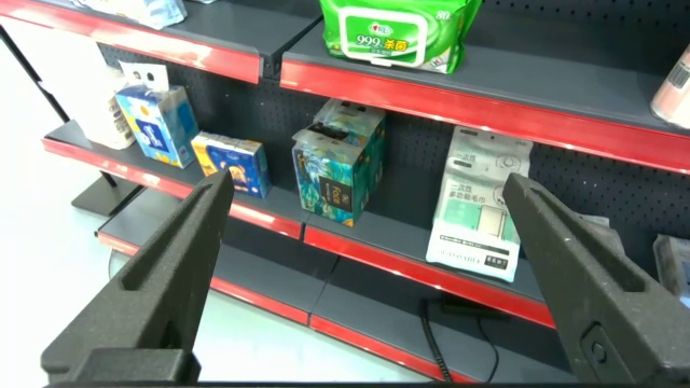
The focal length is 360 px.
Determine whether the teal box near 156,111 is wider than 7 cm. (yes/no)
=> Yes.
